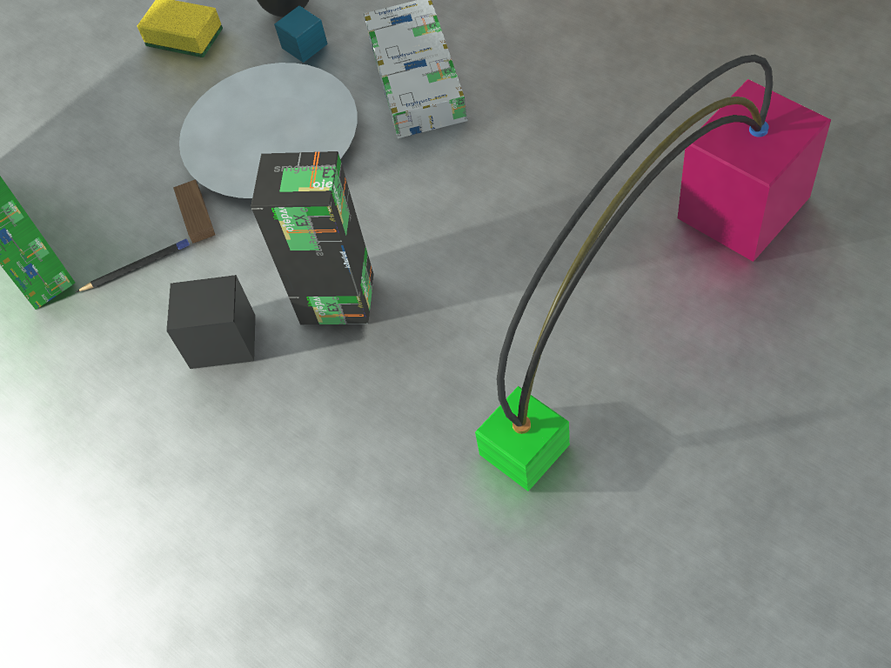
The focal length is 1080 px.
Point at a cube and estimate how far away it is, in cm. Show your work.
Pixel: (301, 34)
Edge pixels: (282, 48), (320, 19)
Apparent span = √((320 − 282)² + (48 − 19)²) = 48 px
Actual span ≈ 6.3 cm
Distance from the camera = focal length × actual span / apparent span = 1080 × 6.3 / 48 = 141.8 cm
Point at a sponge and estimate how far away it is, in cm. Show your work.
Pixel: (180, 27)
Edge pixels: (141, 19), (218, 34)
Apparent span = √((218 − 141)² + (34 − 19)²) = 78 px
Actual span ≈ 9.9 cm
Distance from the camera = focal length × actual span / apparent span = 1080 × 9.9 / 78 = 137.1 cm
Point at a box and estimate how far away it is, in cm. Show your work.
Pixel: (314, 237)
Edge pixels: (270, 251), (358, 226)
Apparent span = √((358 − 270)² + (251 − 226)²) = 91 px
Actual span ≈ 9.3 cm
Distance from the camera = focal length × actual span / apparent span = 1080 × 9.3 / 91 = 110.4 cm
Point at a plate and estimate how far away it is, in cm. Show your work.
Pixel: (264, 123)
Edge pixels: (184, 161), (348, 89)
Apparent span = √((348 − 184)² + (161 − 89)²) = 179 px
Actual span ≈ 21.3 cm
Distance from the camera = focal length × actual span / apparent span = 1080 × 21.3 / 179 = 128.5 cm
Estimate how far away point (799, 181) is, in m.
1.084
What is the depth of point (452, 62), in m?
1.323
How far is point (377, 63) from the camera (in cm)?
129.9
